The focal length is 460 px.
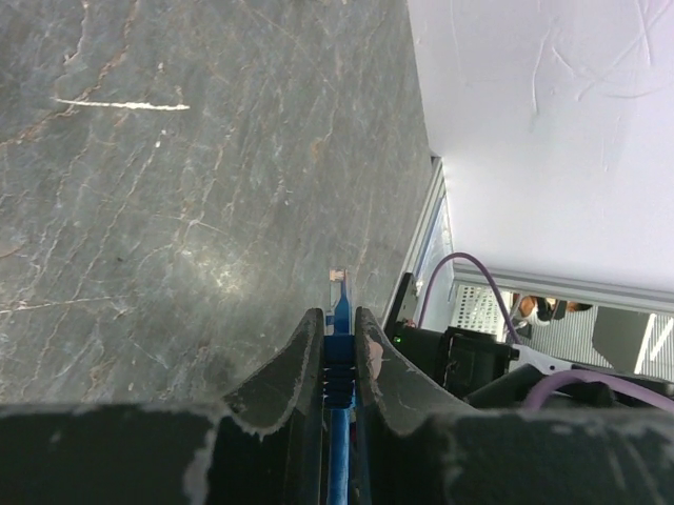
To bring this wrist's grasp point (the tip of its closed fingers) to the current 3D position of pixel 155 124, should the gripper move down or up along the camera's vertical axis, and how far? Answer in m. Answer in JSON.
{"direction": "up", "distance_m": 0.078}

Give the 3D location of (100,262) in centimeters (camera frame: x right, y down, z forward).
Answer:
(-10.0, 0.4, 19.4)

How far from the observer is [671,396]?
27.2cm

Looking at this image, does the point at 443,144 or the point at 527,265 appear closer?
the point at 443,144

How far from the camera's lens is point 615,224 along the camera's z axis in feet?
2.256

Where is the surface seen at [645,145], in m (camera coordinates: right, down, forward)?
(0.392, -0.136, 0.568)

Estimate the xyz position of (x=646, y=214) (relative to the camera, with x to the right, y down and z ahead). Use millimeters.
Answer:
(453, -56, 654)

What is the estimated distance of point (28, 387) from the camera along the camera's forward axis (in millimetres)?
172

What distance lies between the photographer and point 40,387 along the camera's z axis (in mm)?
177

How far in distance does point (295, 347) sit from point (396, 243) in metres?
0.468

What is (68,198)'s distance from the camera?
17.8cm

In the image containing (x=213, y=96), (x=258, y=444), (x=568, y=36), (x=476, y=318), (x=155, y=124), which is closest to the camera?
(x=258, y=444)

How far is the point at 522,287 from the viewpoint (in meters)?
0.855

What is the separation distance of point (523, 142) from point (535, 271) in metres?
0.309

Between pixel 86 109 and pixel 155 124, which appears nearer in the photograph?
pixel 86 109

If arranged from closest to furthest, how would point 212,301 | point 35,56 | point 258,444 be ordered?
point 258,444 < point 35,56 < point 212,301

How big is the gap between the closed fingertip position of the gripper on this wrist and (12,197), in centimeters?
12.0

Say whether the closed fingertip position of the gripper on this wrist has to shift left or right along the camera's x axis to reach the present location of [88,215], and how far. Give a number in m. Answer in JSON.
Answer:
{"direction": "left", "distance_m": 0.101}

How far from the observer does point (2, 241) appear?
158 mm

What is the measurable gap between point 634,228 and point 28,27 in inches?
30.32

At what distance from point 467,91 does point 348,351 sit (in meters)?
0.566

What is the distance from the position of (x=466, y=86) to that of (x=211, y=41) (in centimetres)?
43.4

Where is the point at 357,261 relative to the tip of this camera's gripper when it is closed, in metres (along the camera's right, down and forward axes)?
(0.020, -0.010, 0.304)

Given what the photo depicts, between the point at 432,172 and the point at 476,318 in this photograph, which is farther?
the point at 476,318

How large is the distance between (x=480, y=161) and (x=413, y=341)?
30.4 centimetres

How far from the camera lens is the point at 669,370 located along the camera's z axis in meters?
1.009

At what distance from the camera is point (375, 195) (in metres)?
0.475
